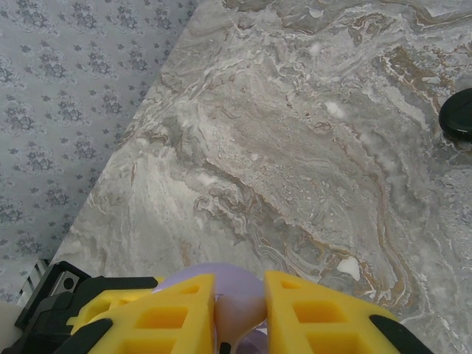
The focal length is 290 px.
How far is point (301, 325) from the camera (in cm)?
6.0
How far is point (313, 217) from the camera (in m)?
0.302
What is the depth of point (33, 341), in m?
0.132
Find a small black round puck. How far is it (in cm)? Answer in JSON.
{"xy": [456, 110], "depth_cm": 24.5}
